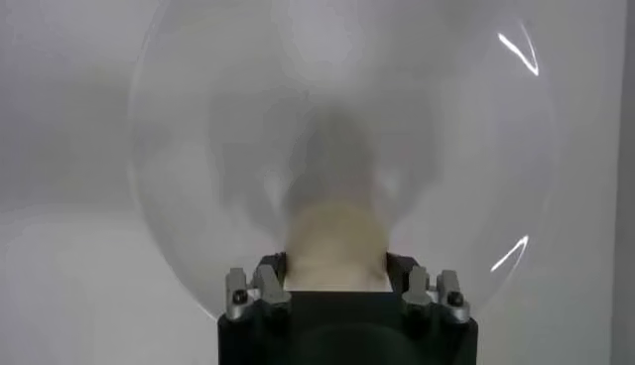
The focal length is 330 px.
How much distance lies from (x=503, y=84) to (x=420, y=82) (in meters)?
0.071

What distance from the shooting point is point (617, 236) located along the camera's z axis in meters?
0.297

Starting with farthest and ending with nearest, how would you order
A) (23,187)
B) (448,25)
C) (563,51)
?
(563,51)
(448,25)
(23,187)

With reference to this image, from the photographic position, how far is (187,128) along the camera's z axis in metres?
0.229

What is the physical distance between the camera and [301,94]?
24.7cm

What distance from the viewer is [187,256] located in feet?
0.766

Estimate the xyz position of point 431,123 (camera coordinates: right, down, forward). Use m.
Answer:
(0.089, -0.051, 0.265)

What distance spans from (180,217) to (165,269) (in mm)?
41

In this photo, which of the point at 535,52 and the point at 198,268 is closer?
the point at 198,268

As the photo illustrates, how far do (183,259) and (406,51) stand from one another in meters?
0.230

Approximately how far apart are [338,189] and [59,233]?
199 mm

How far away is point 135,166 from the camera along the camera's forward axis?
217mm

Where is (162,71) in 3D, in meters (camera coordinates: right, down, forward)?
(-0.107, -0.077, 0.220)

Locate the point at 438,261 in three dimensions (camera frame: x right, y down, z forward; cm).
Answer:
(9.6, 6.2, 26.9)

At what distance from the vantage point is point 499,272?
27.9cm

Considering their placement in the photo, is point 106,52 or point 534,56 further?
point 534,56

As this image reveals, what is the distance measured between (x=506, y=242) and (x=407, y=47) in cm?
18.3

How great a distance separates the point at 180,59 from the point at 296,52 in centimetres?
8.2

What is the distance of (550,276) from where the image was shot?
288mm

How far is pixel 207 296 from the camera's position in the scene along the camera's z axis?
234 millimetres

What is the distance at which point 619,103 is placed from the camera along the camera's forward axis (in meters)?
0.296

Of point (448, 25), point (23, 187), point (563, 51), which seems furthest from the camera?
point (563, 51)
